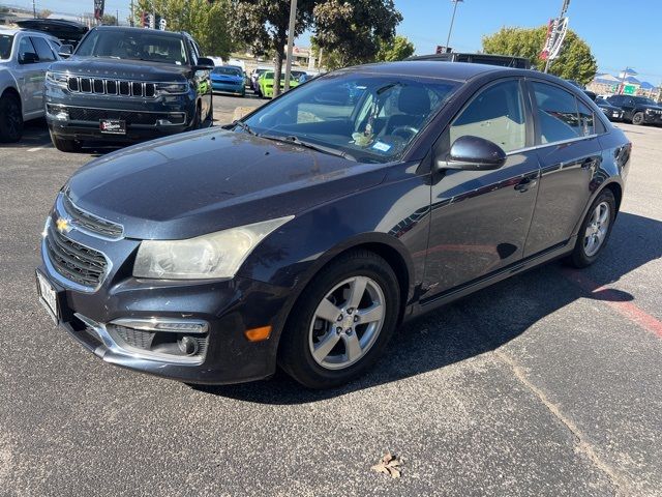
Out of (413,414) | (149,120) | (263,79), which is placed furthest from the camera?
(263,79)

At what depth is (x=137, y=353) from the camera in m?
2.42

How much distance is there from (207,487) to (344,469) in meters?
0.58

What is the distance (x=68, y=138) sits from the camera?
7184 mm

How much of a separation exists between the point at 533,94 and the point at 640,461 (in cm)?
246

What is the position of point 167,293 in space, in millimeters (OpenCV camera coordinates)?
(-694, 191, 2297)

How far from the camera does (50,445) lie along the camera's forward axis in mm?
2330

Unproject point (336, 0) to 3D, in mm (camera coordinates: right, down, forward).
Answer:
(170, -7417, 16234)

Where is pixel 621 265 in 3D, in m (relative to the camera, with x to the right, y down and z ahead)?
(2.83, 0.17, 5.29)

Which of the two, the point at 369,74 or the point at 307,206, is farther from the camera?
the point at 369,74

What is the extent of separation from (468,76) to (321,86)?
112 cm

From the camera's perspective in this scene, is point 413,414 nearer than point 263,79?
Yes

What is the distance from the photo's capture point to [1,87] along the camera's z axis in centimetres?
814

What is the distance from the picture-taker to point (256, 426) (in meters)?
2.56

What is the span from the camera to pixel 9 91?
8406 mm

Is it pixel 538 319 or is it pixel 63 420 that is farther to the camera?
pixel 538 319

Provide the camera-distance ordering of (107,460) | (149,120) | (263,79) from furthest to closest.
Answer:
(263,79) > (149,120) > (107,460)

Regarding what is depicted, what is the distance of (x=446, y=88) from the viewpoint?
3.36 metres

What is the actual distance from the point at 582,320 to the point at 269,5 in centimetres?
1387

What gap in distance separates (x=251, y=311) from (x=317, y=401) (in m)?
0.72

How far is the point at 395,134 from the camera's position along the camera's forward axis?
318cm

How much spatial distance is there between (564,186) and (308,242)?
251cm

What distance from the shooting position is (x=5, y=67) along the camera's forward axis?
8.38 metres
